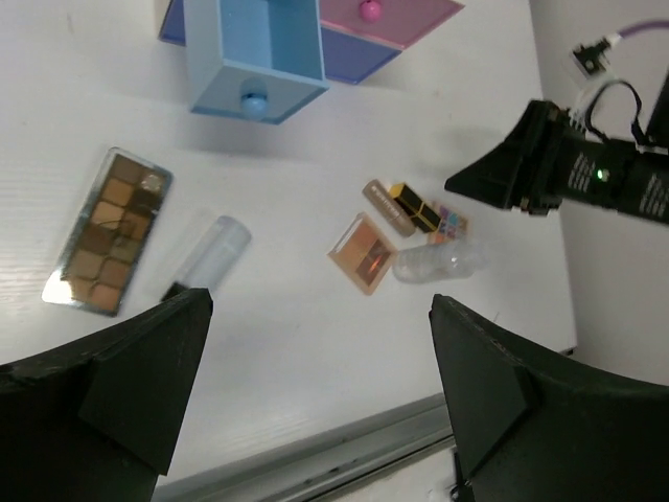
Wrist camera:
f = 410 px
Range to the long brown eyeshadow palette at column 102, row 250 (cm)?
31.8
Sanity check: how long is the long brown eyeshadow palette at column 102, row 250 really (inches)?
5.0
